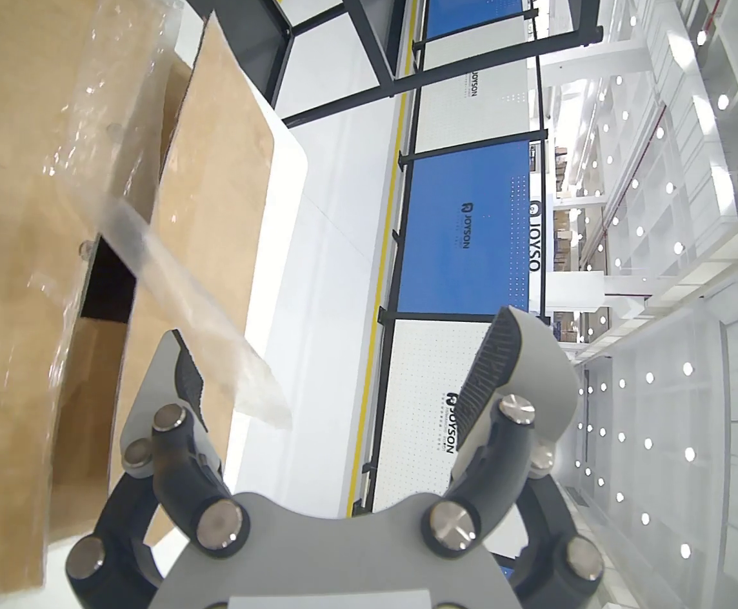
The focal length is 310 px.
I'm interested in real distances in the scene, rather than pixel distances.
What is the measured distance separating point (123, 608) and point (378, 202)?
2418 millimetres

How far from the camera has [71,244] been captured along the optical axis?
0.136 m

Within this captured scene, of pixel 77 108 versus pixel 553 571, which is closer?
pixel 553 571

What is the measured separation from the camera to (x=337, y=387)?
190.7 centimetres

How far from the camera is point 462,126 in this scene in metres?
2.485

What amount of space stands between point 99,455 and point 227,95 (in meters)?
0.235

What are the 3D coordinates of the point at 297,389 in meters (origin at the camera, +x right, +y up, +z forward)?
(-0.376, -0.443, 1.549)

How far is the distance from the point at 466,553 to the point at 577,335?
604.6 cm

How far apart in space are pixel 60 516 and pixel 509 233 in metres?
2.539

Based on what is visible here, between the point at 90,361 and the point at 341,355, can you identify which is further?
the point at 341,355

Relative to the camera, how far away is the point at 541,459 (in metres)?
0.080

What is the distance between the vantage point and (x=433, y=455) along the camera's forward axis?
209.9 centimetres

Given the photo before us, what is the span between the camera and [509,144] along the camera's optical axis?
2.447 m

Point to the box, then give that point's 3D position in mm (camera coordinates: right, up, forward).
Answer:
[5, 152], at (-157, 66, 111)

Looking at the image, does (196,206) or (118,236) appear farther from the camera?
(196,206)

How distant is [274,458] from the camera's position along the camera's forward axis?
1406mm

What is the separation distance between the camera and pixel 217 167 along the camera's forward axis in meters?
0.198

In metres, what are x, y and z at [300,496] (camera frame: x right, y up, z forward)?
(-0.366, -1.013, 1.606)
